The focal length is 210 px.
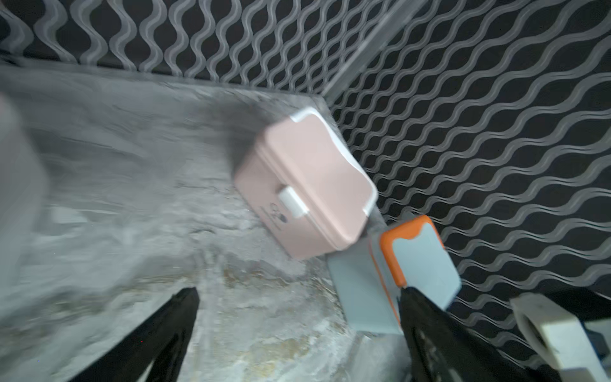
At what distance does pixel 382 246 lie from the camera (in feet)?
1.17

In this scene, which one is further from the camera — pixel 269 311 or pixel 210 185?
pixel 210 185

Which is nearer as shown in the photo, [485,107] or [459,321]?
[485,107]

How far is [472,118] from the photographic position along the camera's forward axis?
490mm

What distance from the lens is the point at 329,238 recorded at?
1.066 feet

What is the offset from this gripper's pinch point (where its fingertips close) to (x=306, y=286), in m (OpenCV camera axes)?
(0.010, 0.140, 0.319)

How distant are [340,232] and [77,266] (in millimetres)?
329

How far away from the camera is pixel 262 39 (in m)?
0.49

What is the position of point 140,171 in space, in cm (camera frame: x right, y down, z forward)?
(-24.7, -1.5, 32.9)

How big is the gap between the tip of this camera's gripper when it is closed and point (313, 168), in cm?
24.5

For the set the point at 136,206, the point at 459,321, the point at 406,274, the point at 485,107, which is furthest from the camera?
the point at 459,321

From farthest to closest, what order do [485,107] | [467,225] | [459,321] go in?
1. [459,321]
2. [467,225]
3. [485,107]

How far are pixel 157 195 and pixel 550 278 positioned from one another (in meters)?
0.75

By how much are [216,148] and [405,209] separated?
539mm

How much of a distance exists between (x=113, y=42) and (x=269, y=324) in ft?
1.69

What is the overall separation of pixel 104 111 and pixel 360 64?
65.1 centimetres

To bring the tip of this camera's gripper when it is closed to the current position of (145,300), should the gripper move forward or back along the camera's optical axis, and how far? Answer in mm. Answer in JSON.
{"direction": "forward", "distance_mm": 179}

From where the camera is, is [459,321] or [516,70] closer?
[516,70]

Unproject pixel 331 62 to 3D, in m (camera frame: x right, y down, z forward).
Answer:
(0.093, -0.339, 0.651)

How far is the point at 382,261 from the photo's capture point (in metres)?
0.35

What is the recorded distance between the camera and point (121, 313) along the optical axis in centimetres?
25.7

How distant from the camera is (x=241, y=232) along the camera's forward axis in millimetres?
383

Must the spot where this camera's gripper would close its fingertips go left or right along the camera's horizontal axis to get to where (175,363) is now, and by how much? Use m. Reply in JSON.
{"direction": "left", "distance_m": 0.048}

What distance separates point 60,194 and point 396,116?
70.4 centimetres

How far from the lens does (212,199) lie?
0.38 meters

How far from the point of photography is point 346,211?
33.3 centimetres

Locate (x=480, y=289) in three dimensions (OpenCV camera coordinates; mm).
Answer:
(440, 248, 523)
